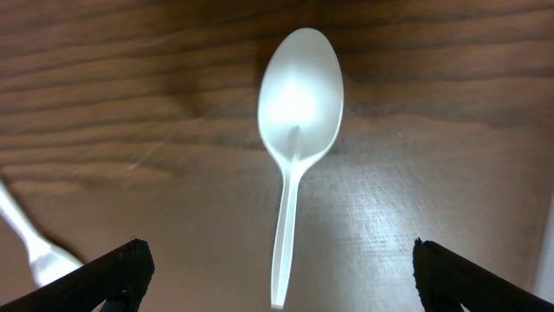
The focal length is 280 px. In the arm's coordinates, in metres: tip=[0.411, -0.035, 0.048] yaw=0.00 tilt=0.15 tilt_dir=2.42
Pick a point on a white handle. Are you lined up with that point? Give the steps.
White handle: pixel (287, 211)
Spot straight below the gripper: (290, 182)
Gap right in the picture ~ -0.001 m
Gap up in the picture ~ -0.019 m
Picture right, in the arm's axes = (cos(yaw), sin(yaw)) = (cos(0.00), sin(0.00)) = (1.000, 0.000)
Picture up, in the arm's axes = (-sin(yaw), cos(yaw)) = (0.000, 1.000)
Move = gap right * picture right + gap up * picture up = -0.001 * (1.000, 0.000) + (-0.019) * (0.000, 1.000) = (-0.001, -0.019) m
Goal = tip + move = (0.411, -0.035) + (-0.001, -0.019) = (0.410, -0.054) m
Length of the move = sqrt((-0.001)**2 + (-0.019)**2) = 0.019 m
Lined up (within 0.02 m)? 0.019 < 0.02, so yes
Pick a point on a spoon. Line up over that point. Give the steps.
Spoon: pixel (303, 91)
Spot straight below the gripper: (290, 182)
Gap right in the picture ~ 0.006 m
Gap up in the picture ~ 0.048 m
Picture right, in the arm's axes = (cos(yaw), sin(yaw)) = (cos(0.00), sin(0.00)) = (1.000, 0.000)
Picture up, in the arm's axes = (-sin(yaw), cos(yaw)) = (0.000, 1.000)
Move = gap right * picture right + gap up * picture up = 0.006 * (1.000, 0.000) + 0.048 * (0.000, 1.000) = (0.006, 0.048) m
Goal = tip + move = (0.411, -0.035) + (0.006, 0.048) = (0.417, 0.013) m
Length of the move = sqrt(0.006**2 + 0.048**2) = 0.048 m
Lined up to begin with (within 0.02 m)? 0.048 >= 0.02, so no
